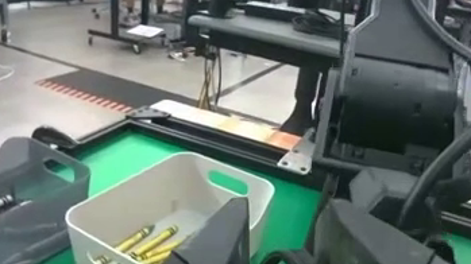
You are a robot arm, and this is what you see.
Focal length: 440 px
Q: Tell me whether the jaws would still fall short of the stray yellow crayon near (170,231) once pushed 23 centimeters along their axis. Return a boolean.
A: True
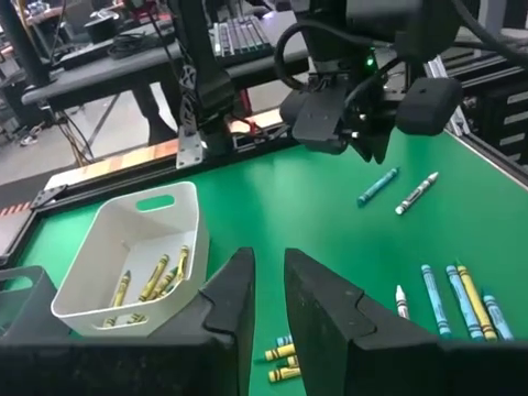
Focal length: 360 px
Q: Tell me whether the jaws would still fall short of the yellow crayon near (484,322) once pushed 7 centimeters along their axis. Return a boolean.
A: True
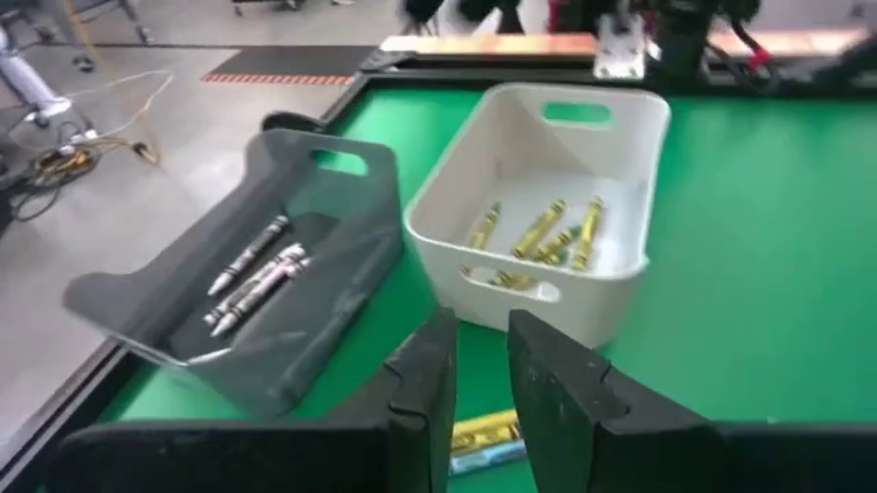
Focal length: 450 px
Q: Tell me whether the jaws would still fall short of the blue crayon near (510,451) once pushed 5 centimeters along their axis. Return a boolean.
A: True
